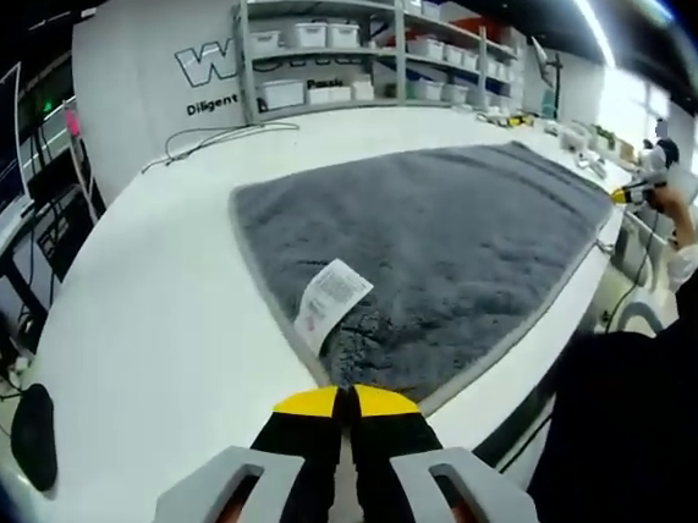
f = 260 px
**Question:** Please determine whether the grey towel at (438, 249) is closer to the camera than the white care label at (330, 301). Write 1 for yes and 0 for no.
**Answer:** 0

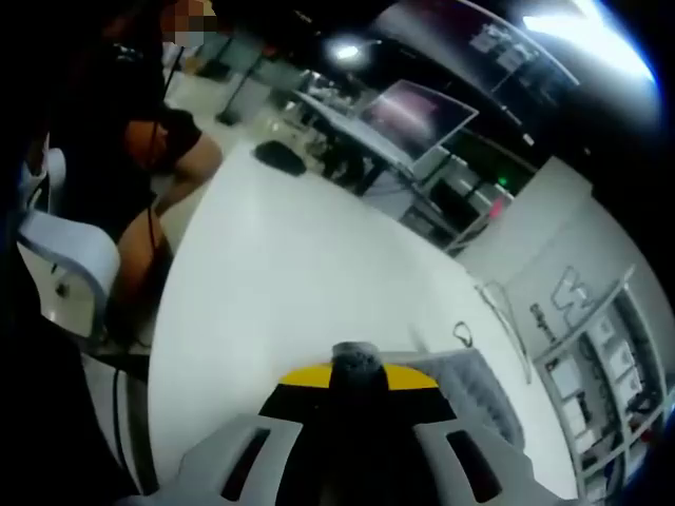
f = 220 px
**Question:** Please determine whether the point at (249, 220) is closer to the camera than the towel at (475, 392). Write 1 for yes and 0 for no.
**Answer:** 0

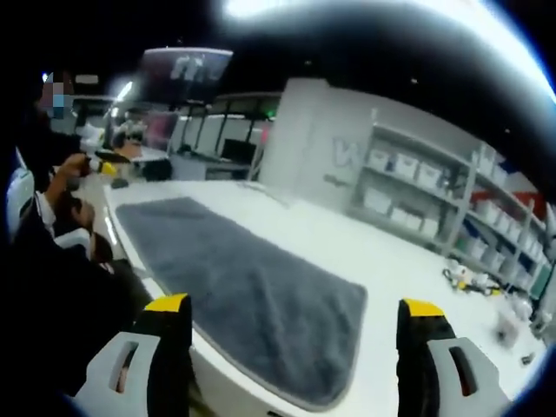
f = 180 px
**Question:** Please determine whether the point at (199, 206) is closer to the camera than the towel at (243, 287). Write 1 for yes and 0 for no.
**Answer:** 0

